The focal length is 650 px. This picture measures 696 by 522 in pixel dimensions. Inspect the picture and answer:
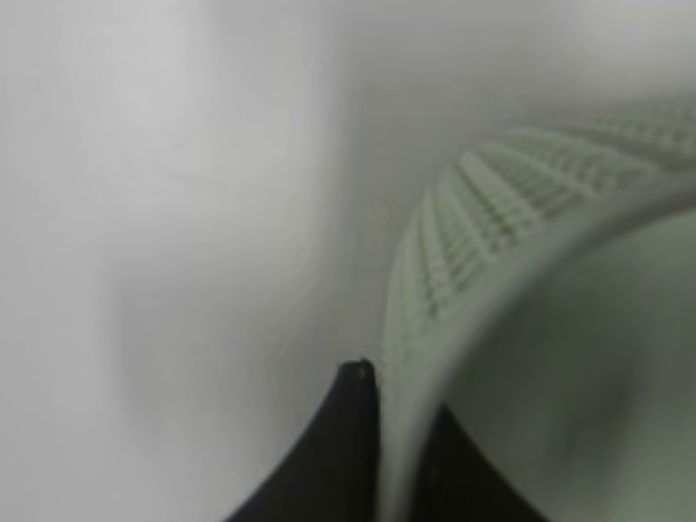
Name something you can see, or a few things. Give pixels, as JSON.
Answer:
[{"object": "basket", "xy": [527, 195]}]

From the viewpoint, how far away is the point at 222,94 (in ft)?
0.455

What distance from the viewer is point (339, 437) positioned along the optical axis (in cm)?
9.1

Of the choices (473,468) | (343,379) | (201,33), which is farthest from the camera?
(201,33)

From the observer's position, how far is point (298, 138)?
0.466ft

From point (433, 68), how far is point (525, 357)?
0.067m

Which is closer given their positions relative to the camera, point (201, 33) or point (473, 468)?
point (473, 468)

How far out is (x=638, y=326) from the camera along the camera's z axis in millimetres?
144

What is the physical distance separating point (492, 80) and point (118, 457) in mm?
129

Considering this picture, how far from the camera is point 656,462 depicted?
0.156 m

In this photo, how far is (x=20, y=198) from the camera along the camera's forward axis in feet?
0.478

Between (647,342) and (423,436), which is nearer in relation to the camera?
(423,436)

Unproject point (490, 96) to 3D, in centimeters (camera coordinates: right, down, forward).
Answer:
(3.1, -3.6, 13.9)

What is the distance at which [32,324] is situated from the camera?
0.156 meters

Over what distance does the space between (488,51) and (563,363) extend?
71 millimetres

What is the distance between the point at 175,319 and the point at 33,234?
3.6cm

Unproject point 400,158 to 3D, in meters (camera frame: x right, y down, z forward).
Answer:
(0.012, -0.023, 0.144)

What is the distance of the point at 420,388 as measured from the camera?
10.6cm
